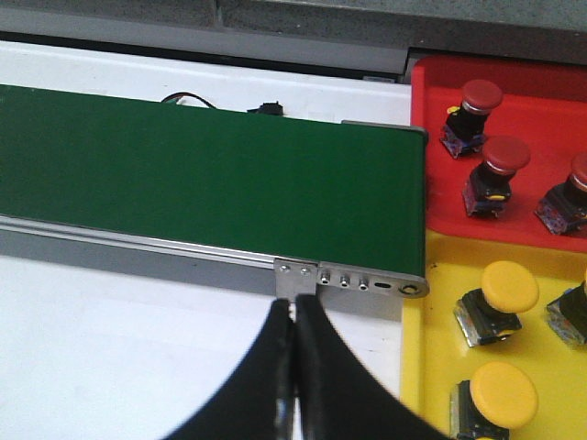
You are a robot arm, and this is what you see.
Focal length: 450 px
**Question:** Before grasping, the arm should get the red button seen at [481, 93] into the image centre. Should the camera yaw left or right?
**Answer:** right

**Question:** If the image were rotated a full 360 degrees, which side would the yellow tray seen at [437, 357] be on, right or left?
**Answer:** right

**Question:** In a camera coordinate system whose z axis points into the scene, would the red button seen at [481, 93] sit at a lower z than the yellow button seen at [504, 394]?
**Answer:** no

